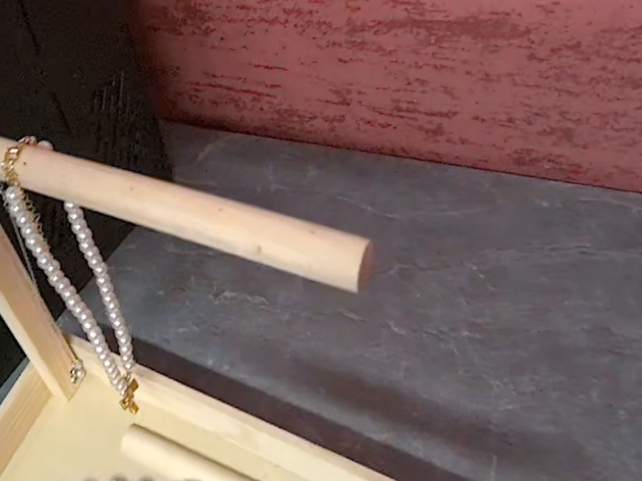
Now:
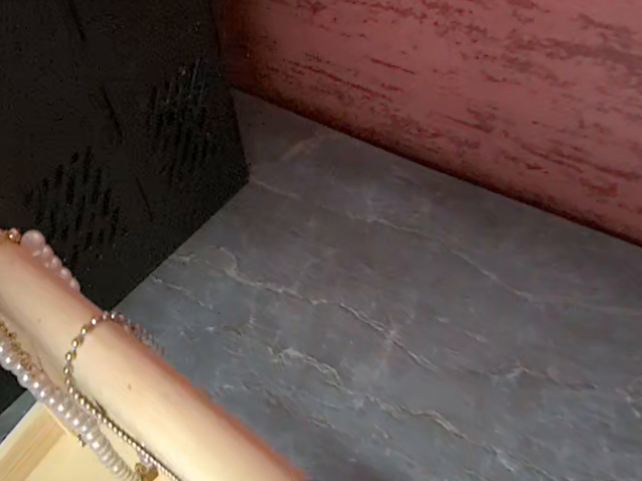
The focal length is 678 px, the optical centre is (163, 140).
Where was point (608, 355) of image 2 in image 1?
[456, 242]
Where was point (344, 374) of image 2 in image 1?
[271, 300]
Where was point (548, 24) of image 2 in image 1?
[370, 9]
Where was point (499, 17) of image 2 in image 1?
[337, 11]
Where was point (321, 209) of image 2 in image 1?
[234, 188]
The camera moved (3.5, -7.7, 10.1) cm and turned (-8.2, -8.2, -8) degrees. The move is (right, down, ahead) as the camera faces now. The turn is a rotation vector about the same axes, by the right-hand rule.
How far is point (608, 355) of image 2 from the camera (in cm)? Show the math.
In image 1: (456, 242)
Lens distortion: small, but non-square pixels can throw off triangulation
Depth by eye ≈ 37.9 cm
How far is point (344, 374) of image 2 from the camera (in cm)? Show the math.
In image 1: (271, 300)
Lens distortion: small, but non-square pixels can throw off triangulation
Depth by eye ≈ 40.8 cm
